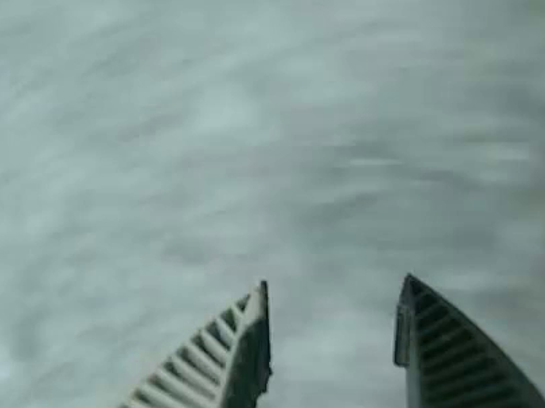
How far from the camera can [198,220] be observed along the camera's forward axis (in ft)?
0.481

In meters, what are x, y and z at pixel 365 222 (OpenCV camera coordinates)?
(0.022, 0.004, 0.142)

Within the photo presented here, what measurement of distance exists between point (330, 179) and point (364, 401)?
0.056 metres

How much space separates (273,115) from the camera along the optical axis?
14.2 centimetres

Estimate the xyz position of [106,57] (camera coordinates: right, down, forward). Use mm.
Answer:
(-37, -33, 145)

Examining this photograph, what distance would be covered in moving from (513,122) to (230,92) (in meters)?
0.065

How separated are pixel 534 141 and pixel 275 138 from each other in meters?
0.059

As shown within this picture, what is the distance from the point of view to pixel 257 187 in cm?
14.4

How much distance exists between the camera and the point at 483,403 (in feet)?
0.292

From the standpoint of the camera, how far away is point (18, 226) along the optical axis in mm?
152

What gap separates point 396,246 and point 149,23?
0.248 feet

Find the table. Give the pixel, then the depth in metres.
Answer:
(171, 70), 0.143 metres

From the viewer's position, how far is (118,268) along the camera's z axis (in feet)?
0.494

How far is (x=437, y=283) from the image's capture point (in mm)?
142

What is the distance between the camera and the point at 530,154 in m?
0.135
